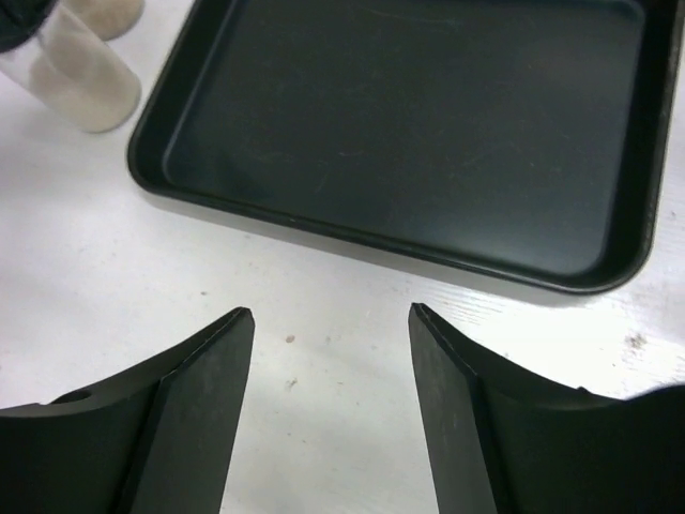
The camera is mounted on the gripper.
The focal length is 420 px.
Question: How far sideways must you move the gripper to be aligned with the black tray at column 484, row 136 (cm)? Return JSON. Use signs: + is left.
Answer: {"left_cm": -10.0}

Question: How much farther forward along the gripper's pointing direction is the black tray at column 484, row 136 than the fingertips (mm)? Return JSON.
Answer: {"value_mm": 162}

